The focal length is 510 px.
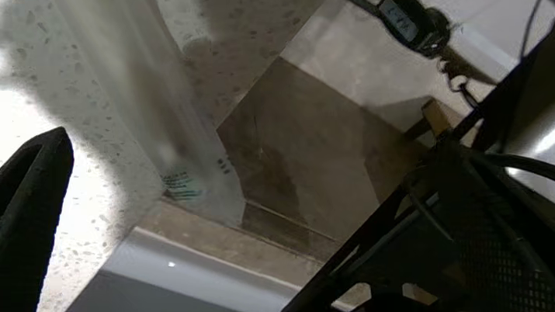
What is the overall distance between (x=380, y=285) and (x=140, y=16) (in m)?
0.236

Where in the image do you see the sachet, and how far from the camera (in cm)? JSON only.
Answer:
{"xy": [118, 46], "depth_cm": 16.3}

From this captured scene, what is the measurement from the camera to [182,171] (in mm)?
203

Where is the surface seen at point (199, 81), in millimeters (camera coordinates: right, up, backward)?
(-31, 30, -200)

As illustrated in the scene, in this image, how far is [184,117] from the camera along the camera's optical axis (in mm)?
190

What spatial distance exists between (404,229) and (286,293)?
0.467 metres

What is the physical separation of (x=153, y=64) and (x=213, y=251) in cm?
52.6

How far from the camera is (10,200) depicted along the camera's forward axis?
9.6 cm

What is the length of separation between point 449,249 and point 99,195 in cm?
20.4

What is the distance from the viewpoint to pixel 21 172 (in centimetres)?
10.2

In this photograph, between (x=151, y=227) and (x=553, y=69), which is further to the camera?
(x=151, y=227)

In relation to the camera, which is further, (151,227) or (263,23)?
(151,227)

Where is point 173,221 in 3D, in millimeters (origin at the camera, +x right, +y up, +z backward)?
(-136, -85, -643)

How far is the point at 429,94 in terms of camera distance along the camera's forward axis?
47.93 inches

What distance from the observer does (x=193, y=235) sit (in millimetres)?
649

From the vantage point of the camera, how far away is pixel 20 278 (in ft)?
0.296

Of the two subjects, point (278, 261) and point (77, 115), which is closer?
point (77, 115)

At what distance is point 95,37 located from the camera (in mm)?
159
